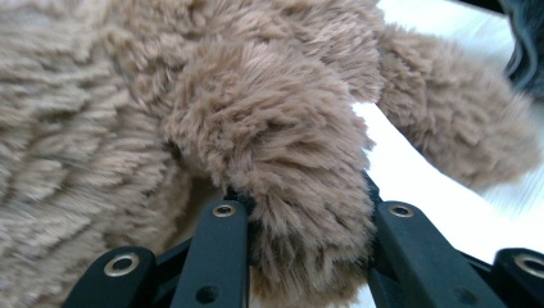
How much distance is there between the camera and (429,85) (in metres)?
0.18

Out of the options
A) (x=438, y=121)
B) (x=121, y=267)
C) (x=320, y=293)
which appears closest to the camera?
(x=121, y=267)

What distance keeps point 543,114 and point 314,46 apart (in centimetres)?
20.2

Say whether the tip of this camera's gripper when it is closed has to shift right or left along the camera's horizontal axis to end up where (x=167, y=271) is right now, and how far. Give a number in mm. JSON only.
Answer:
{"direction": "left", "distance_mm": 35}

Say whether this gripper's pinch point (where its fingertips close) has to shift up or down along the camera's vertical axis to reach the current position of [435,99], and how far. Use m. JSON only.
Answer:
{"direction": "up", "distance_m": 0.042}

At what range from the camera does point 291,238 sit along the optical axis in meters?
0.08

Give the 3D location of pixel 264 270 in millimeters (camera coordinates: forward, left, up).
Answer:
(82, 2, -34)

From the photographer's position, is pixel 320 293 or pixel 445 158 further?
pixel 445 158

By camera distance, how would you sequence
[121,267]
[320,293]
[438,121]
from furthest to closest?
[438,121]
[320,293]
[121,267]

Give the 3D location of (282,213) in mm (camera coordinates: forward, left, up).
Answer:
(79, -3, -17)

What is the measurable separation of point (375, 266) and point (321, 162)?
0.03m

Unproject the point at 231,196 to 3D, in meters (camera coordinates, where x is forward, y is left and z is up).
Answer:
(0.086, 0.013, -0.013)

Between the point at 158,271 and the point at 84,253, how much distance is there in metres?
0.05

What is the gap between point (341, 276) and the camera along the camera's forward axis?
0.263 feet

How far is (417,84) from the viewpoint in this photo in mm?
176

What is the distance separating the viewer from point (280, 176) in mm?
82

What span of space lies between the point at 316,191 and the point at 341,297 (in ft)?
0.10

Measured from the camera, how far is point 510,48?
265 mm

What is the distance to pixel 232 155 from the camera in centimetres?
8.7

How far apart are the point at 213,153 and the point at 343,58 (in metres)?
0.10

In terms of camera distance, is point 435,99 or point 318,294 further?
point 435,99

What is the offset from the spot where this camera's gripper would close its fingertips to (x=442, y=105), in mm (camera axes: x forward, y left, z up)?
(62, -98, 38)

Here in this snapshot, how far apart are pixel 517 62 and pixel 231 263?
0.29 m

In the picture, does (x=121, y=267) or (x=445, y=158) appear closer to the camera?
(x=121, y=267)

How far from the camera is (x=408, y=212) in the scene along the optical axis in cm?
7.5

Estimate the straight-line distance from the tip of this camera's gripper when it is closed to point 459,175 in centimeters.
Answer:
12.9

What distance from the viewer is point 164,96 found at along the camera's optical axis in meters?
0.12
